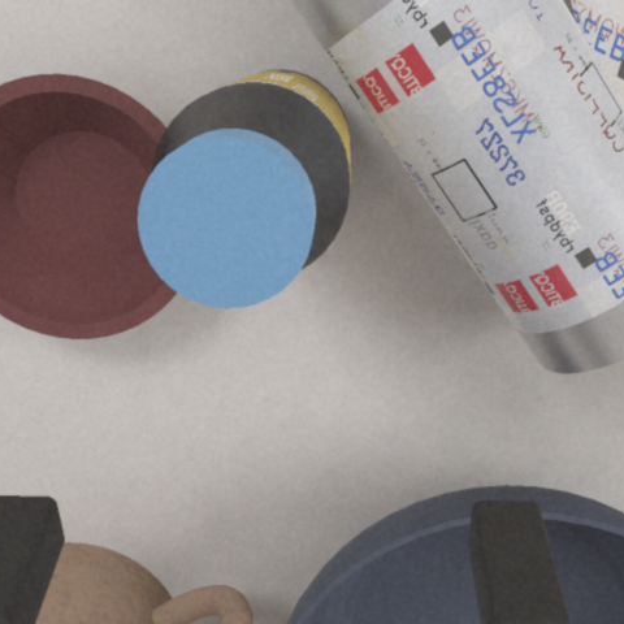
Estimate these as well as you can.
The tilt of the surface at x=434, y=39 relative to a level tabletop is 12°.
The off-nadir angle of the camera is 18°.
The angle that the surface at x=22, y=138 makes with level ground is 51°.
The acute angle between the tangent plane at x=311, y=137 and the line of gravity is 18°.
